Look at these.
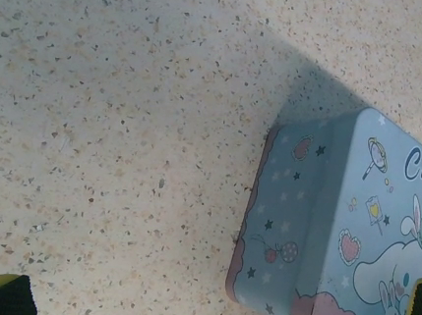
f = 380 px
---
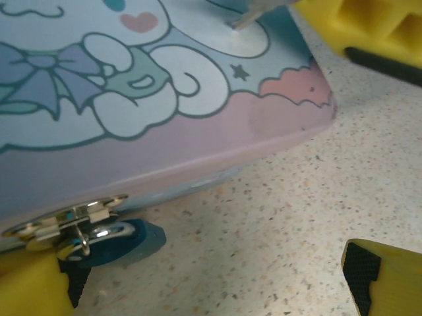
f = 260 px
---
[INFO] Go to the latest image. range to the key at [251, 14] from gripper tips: 7.8 cm
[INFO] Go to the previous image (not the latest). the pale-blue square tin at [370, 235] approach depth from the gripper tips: 9.8 cm
